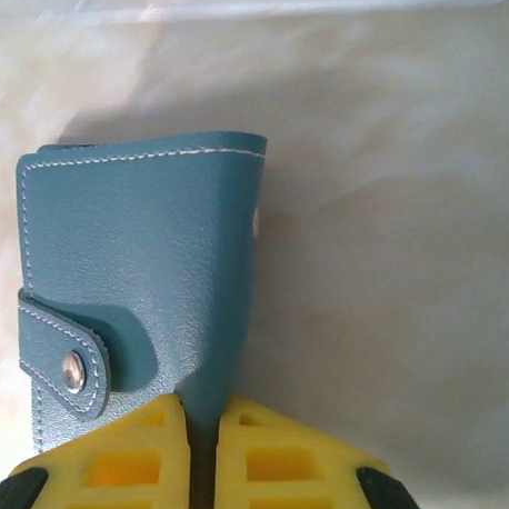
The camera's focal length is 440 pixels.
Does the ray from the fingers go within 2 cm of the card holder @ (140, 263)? Nope
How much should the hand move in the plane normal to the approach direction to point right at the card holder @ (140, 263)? 1.2 cm left / 3.2 cm up
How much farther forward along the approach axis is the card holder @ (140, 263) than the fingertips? About 1.1 cm
